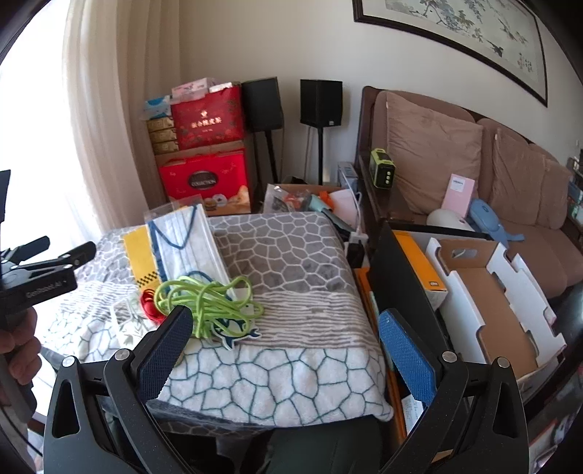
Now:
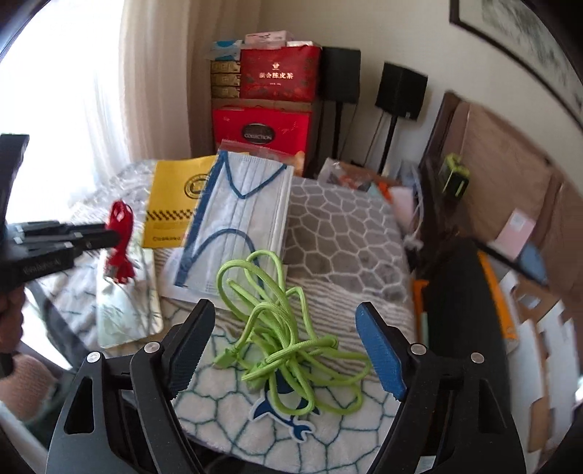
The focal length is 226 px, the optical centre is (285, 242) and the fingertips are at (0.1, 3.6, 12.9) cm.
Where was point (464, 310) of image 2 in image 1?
[395, 280]
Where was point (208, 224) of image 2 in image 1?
[172, 277]
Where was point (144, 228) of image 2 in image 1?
[138, 289]
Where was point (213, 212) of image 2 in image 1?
[170, 268]
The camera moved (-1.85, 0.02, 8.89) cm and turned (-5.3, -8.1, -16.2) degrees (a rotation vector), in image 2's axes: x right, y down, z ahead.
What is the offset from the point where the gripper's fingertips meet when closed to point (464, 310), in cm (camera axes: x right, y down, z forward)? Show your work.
In image 1: (395, 280)
Lens distortion: too large to triangulate
Depth by eye: about 17.7 cm
Right of the camera: about 19.3 cm
Down from the camera: about 7.3 cm
From the fingertips = (right, down, depth) - fingertips = (19.3, 7.3, 17.7) - (0.1, 3.6, 12.9) = (19.2, 3.7, 4.8) cm
Would the fingertips close on that exact spot? no
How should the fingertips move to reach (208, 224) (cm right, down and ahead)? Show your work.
In image 1: (172, 277)
Lens distortion: too large to triangulate
Depth by eye: about 21.8 cm
Right of the camera: about -7.8 cm
Down from the camera: about -1.8 cm
From the fingertips = (right, down, depth) - fingertips = (-7.8, -1.8, 21.8) - (0.1, 3.6, 12.9) = (-7.9, -5.4, 8.9) cm
Would the fingertips close on that exact spot? no
